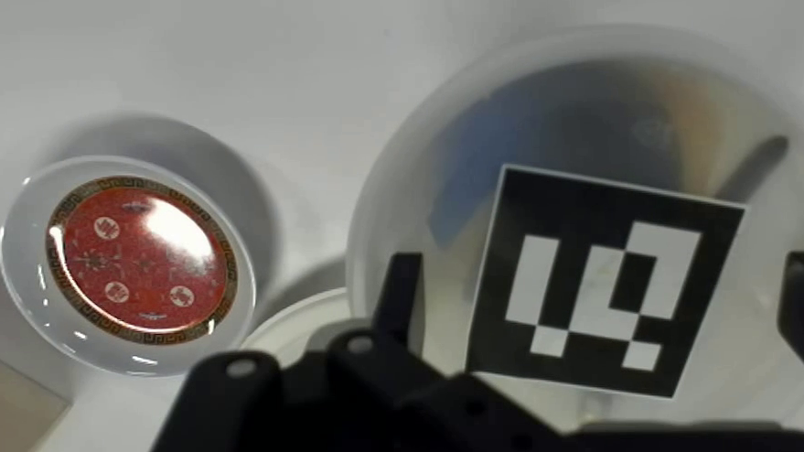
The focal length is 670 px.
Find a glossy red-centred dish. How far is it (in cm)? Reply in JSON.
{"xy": [138, 245], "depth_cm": 23.6}
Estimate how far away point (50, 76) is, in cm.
22.0
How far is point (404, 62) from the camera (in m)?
0.216
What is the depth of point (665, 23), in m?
0.211
